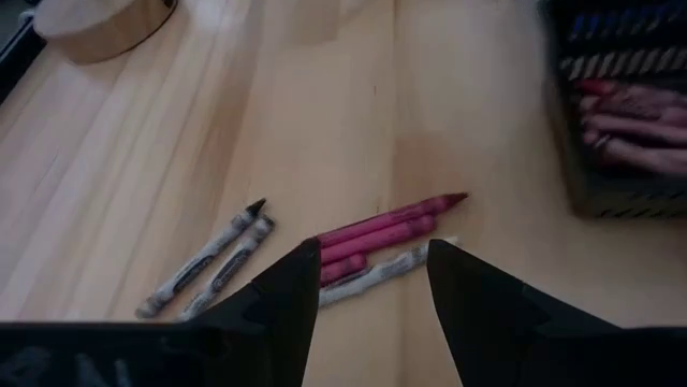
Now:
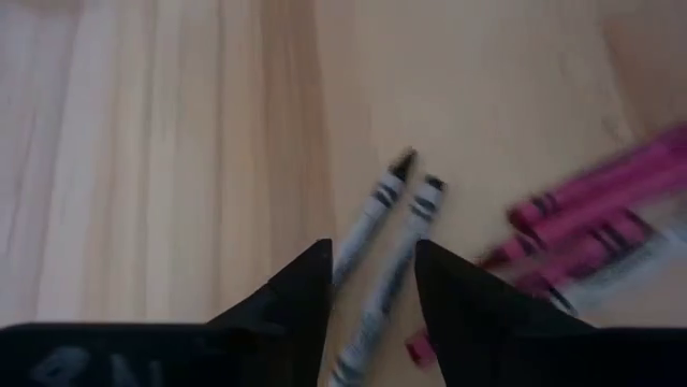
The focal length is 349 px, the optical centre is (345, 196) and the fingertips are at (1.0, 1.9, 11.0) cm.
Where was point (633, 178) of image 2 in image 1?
[368, 233]
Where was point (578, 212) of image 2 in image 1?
[332, 248]
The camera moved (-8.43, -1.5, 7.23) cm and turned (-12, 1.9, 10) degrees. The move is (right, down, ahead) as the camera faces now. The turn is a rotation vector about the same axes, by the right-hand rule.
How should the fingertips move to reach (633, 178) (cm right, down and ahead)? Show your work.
Match in image 1: (368, 233)
Lens distortion: small
Without the rotation = (368, 233) rotated by (12, -1.9, -10) degrees = (356, 156)
Parallax in x = 356 - 633 = -277 px
Pixels from centre = 356 - 345 = 11 px
Depth = (focal length · move right - pixels from centre · move ahead) / parallax = (349 · (-8.43) - 11 · 7.23) / (-277) = (-2942.07 - 79.53) / (-277) = -3021.6 / (-277) = 10.9 cm
Right of the camera = (x - centre x) · depth / focal length = (633 - 345) · 10.9 / 349 = 9.0 cm
Down from the camera = (y - centre y) · depth / focal length = (178 - 196) · 10.9 / 349 = -0.6 cm
From the fingertips = (right, down, depth) - fingertips = (9.0, -0.6, 10.9) - (1.0, 1.9, 11.0) = (8.0, -2.5, -0.1) cm
Would the fingertips close on that exact spot? no
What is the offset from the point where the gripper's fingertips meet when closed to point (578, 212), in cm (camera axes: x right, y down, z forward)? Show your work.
Match in image 1: (332, 248)
Lens distortion: small
Without the rotation = (332, 248) rotated by (12, -1.9, -10) degrees = (323, 177)
Parallax in x = 323 - 578 = -255 px
Pixels from centre = 323 - 345 = -22 px
Depth = (focal length · move right - pixels from centre · move ahead) / parallax = (349 · (-8.43) - (-22) · 7.23) / (-255) = (-2942.07 - (-159.06)) / (-255) = -2783.01 / (-255) = 10.9 cm
Right of the camera = (x - centre x) · depth / focal length = (578 - 345) · 10.9 / 349 = 7.3 cm
Down from the camera = (y - centre y) · depth / focal length = (212 - 196) · 10.9 / 349 = 0.5 cm
From the fingertips = (right, down, depth) - fingertips = (7.3, 0.5, 10.9) - (1.0, 1.9, 11.0) = (6.3, -1.4, -0.1) cm
Would the fingertips close on that exact spot? no
